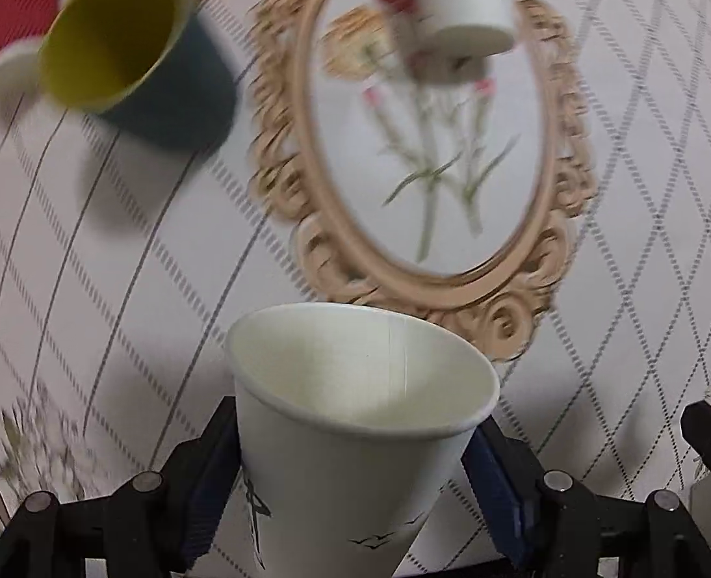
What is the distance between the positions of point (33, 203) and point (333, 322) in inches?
9.64

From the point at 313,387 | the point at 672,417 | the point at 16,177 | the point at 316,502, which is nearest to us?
the point at 316,502

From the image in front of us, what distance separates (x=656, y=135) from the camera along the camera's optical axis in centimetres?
21.4

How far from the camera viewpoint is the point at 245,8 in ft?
0.655

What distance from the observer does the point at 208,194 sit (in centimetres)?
21.3

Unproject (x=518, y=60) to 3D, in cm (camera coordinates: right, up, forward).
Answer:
(10.3, 14.5, 20.8)

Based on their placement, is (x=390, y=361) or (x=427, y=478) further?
(x=390, y=361)

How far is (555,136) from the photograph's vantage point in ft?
0.700

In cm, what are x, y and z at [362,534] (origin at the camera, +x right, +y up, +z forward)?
(0.2, -5.8, 8.2)

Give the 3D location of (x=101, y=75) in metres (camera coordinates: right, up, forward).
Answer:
(-0.112, 0.096, 0.132)

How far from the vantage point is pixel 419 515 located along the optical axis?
88mm

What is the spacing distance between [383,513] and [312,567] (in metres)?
0.032

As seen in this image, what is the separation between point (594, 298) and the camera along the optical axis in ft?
0.739

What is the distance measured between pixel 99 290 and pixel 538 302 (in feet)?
0.900

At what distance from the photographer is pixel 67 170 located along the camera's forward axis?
20.7 cm

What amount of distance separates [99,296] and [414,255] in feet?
0.648

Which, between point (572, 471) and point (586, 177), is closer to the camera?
point (586, 177)

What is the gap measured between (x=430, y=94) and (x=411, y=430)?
0.655ft

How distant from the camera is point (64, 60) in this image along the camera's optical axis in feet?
0.366

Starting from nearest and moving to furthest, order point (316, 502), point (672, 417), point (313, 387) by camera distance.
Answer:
point (316, 502) → point (313, 387) → point (672, 417)

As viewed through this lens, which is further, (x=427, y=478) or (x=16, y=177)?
(x=16, y=177)

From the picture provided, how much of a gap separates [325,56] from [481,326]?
0.183 metres

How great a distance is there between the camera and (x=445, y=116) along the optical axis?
211mm
